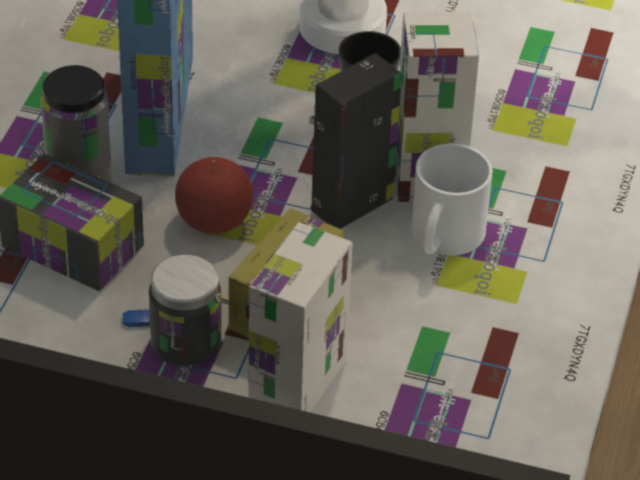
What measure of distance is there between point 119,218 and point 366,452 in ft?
2.10

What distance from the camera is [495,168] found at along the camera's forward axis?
2.39 m

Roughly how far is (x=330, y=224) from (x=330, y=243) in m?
0.26

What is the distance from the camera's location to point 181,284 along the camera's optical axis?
6.923 feet

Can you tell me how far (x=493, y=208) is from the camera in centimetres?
234.0

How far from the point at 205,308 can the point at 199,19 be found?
0.56 m

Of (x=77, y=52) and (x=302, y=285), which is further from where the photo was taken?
(x=77, y=52)

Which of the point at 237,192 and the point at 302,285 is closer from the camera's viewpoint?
the point at 302,285

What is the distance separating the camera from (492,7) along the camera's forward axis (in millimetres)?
2593

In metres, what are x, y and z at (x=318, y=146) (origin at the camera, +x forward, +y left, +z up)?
(2.255, 0.002, 0.098)

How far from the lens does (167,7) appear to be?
2198mm

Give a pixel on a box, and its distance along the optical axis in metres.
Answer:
(299,319), 2.006 metres

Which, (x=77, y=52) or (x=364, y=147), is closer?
(x=364, y=147)

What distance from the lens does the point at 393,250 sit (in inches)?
90.11

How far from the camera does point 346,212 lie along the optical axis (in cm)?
229.9

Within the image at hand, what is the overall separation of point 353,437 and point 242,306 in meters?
0.54

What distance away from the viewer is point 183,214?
226.9cm

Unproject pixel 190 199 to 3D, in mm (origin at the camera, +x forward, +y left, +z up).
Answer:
(2252, 135, 42)
